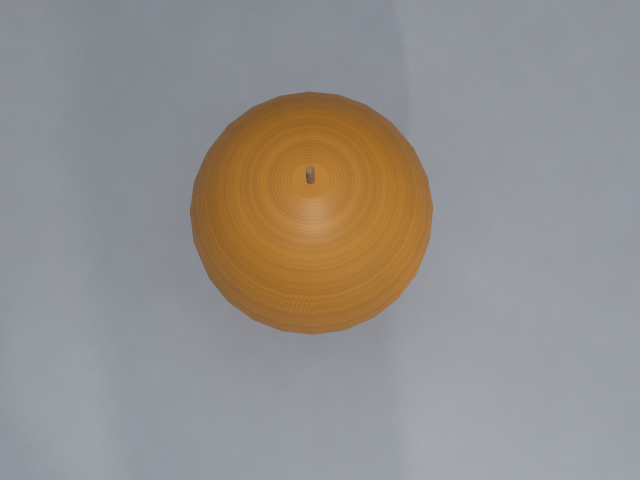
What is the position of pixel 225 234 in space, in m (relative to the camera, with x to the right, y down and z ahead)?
(-0.028, -0.002, 0.403)

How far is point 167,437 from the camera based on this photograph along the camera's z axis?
1.467ft

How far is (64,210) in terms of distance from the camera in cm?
46.8

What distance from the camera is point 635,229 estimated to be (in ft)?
1.526

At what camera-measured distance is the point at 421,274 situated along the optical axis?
0.461 m

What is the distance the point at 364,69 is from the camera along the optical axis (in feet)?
1.577

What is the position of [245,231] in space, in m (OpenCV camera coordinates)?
(-0.022, -0.003, 0.398)

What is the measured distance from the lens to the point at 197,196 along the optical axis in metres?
0.415

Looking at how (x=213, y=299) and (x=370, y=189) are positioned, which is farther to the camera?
(x=213, y=299)

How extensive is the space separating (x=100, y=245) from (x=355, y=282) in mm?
108

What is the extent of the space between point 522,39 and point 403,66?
44 millimetres

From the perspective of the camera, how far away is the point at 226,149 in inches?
16.12

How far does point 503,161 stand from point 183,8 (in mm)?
128

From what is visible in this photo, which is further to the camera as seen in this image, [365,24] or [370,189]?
[365,24]

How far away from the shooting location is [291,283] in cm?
39.9

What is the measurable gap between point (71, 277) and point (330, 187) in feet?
0.374

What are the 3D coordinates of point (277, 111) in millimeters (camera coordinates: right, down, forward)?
(-13, -39, 411)

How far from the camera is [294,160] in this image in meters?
0.398

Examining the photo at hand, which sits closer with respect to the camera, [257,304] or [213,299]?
[257,304]

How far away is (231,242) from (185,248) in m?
0.065

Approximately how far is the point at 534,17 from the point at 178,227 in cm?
14.9
